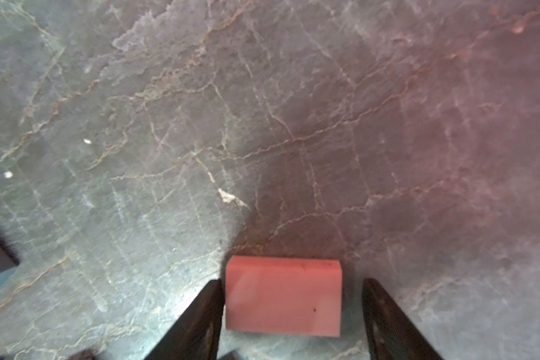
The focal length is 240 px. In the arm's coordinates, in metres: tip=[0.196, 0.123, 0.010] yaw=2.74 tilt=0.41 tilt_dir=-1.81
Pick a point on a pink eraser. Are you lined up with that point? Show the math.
Pink eraser: at (283, 294)
Where the gripper would land: (292, 295)
Offset right in the picture ≈ -0.004 m
Offset up in the picture ≈ 0.004 m
Picture right, in the arm's axes = (cos(yaw), sin(yaw)) = (cos(2.74), sin(2.74)) = (-0.920, 0.391)
Picture up, in the arm's axes = (-sin(yaw), cos(yaw)) = (-0.391, -0.920)
Move = offset right × picture right + offset up × picture up = -0.004 × (-0.920, 0.391) + 0.004 × (-0.391, -0.920) = (0.002, -0.005) m
New position = tip + move = (0.196, 0.123) + (0.002, -0.005) = (0.198, 0.118) m
Distance to move = √(0.002² + (-0.005)²) = 0.005 m
Lined up (within 0.02 m)? 0.005 < 0.02, so yes
